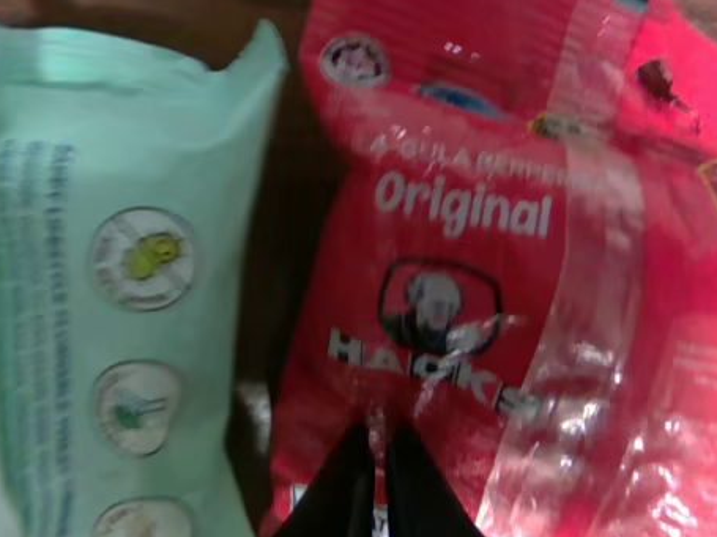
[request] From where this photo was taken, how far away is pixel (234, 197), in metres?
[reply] 0.076 metres
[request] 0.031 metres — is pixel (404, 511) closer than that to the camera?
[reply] no
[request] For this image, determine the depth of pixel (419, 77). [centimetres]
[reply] 8.6 centimetres
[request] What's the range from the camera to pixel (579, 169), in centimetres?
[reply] 7.2 centimetres
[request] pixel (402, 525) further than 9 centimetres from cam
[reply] no
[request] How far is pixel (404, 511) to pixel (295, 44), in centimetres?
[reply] 7.3 centimetres
